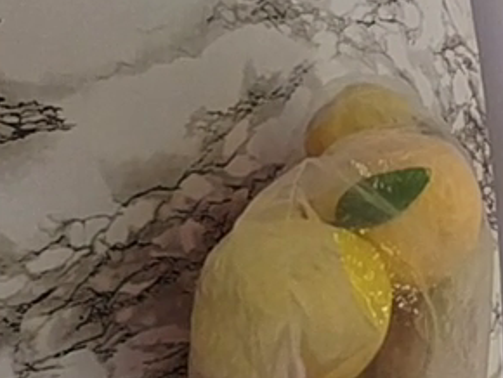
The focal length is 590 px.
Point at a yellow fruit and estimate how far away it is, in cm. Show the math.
Position in the image: (288, 285)
Edges: (194, 304), (388, 314)
Apparent size = √((388 - 194)² + (314 - 304)²) = 194 px
Real size ≈ 6.9 cm
Depth = focal length × real size / apparent size = 590 × 6.9 / 194 = 21.0 cm
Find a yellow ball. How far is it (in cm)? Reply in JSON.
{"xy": [431, 238], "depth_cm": 23.6}
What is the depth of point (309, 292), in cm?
19.1
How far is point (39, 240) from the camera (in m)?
0.236
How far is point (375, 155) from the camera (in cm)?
24.3
